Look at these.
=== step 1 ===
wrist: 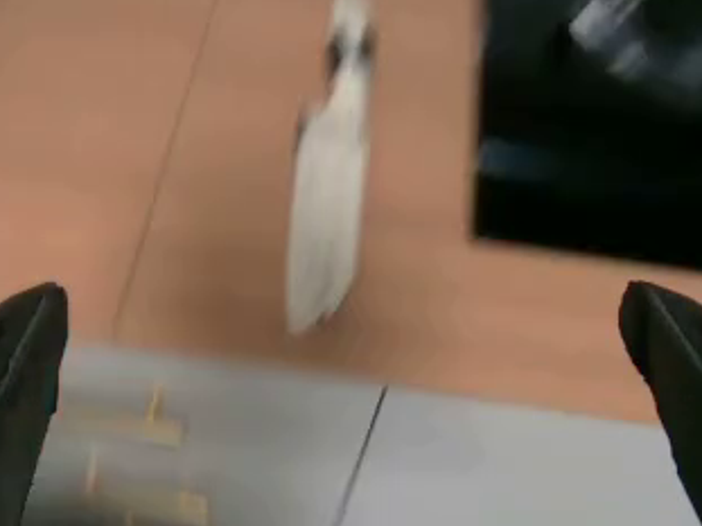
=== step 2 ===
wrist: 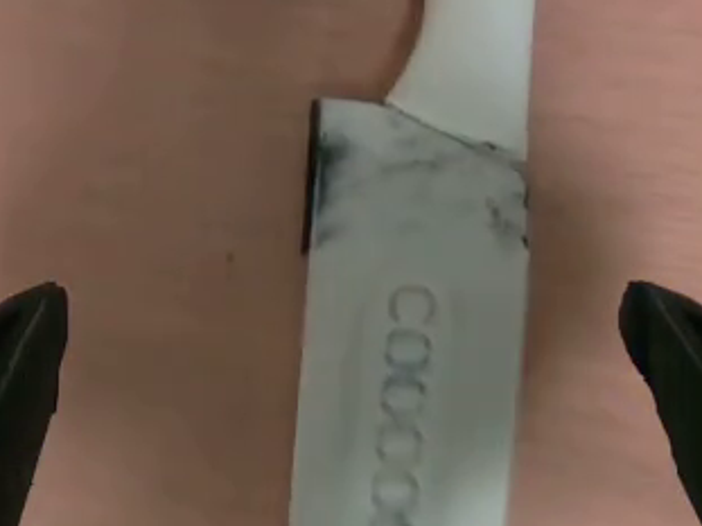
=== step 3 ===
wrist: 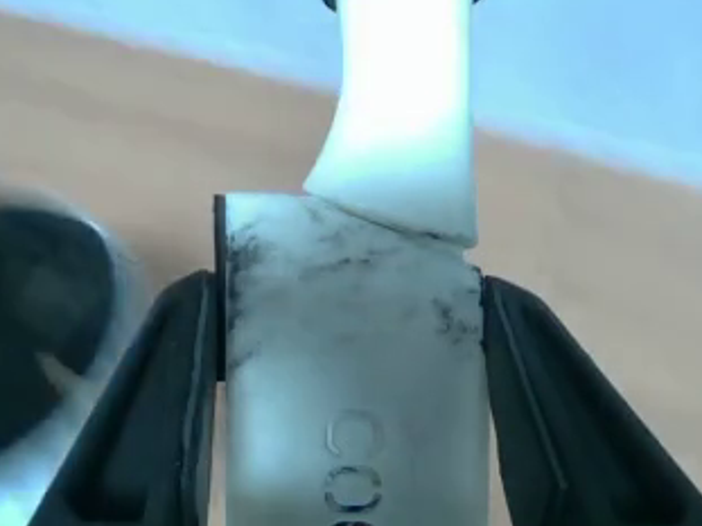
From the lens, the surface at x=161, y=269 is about 0.52 metres away.
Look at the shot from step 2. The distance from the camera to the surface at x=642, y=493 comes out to 0.17 metres.
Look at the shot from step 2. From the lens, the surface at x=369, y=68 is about 0.16 metres away.
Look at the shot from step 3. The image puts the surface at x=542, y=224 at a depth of 0.58 metres.
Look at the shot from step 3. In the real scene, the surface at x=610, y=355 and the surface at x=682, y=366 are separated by 0.05 metres, point to point.
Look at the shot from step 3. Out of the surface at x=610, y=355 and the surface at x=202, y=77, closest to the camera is the surface at x=610, y=355.
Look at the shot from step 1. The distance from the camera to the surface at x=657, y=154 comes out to 0.47 metres.
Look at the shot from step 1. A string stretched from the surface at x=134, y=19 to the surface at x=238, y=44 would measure 0.07 metres.
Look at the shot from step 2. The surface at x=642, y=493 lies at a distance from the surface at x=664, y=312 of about 0.07 metres.
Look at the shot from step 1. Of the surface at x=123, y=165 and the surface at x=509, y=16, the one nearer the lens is the surface at x=123, y=165.
